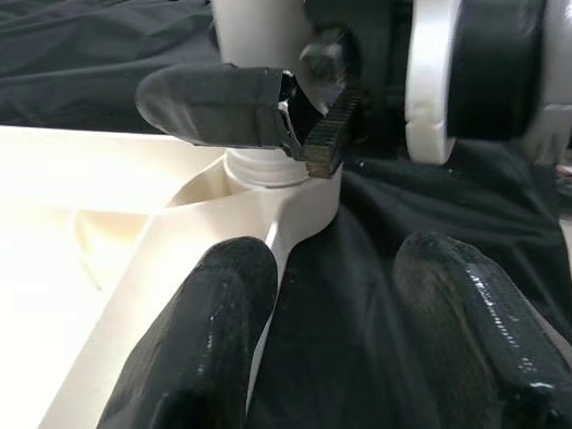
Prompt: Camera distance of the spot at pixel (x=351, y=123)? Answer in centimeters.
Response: about 12.1 cm

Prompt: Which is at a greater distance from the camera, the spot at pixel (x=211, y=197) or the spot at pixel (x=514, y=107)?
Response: the spot at pixel (x=211, y=197)

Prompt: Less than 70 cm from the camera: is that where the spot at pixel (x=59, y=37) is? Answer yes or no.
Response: yes

